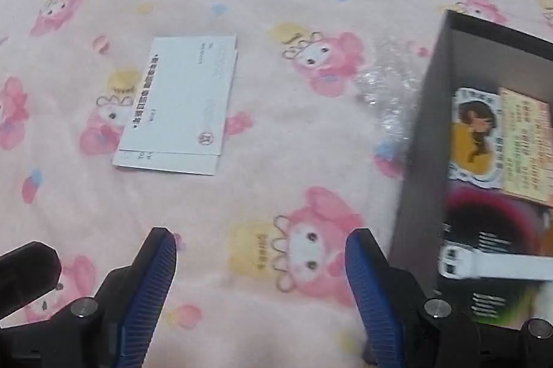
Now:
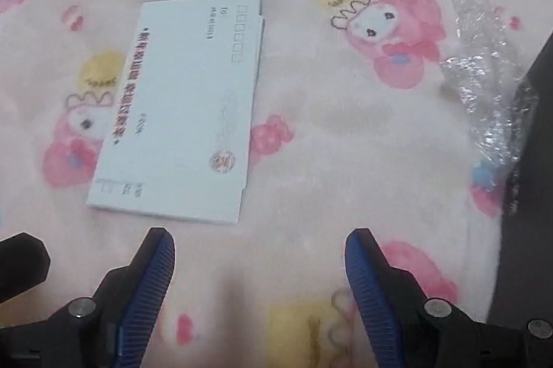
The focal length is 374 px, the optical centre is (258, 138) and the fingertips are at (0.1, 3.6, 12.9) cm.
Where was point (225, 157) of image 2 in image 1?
[207, 136]
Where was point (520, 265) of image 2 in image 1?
[413, 210]
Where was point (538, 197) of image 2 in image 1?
[423, 164]
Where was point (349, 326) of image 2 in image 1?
[286, 238]
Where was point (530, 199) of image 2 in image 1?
[419, 167]
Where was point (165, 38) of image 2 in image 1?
[169, 62]
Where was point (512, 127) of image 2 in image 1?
[405, 119]
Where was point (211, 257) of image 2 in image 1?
[196, 197]
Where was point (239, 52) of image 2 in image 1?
[219, 72]
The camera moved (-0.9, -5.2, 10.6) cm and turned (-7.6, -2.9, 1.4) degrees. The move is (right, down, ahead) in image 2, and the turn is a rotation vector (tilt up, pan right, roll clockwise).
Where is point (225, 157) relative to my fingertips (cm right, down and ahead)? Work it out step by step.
Same point in image 1: (207, 136)
Lens distortion: small
Corrected for the turn = (207, 136) rotated by (7.6, 2.9, -1.4) degrees = (225, 87)
Shift in y = 87 - 157 = -70 px
Pixels from centre = 87 - 138 = -51 px
Depth = (focal length × move down - pixels from centre × move ahead) / shift = (374 × (-5.2) - (-51) × 10.6) / (-70) = (-1944.8 - (-540.6)) / (-70) = -1404.2 / (-70) = 20.1 cm
Right of the camera = (x - centre x) × depth / focal length = (225 - 258) × 20.1 / 374 = -1.8 cm
Down from the camera = (y - centre y) × depth / focal length = (157 - 138) × 20.1 / 374 = 1.0 cm
Offset = (right, down, depth) - fingertips = (-1.8, 1.0, 20.1) - (0.1, 3.6, 12.9) = (-1.9, -2.6, 7.2) cm
Between the fingers? no
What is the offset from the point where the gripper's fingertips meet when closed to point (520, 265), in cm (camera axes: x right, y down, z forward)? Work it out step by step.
Same point in image 1: (413, 210)
Lens distortion: too large to triangulate
Depth ≈ 14.0 cm
Right of the camera ≈ 12.6 cm
Down from the camera ≈ 6.1 cm
Offset = (right, down, depth) - fingertips = (12.6, 6.1, 14.0) - (0.1, 3.6, 12.9) = (12.5, 2.5, 1.1) cm
Between the fingers? no
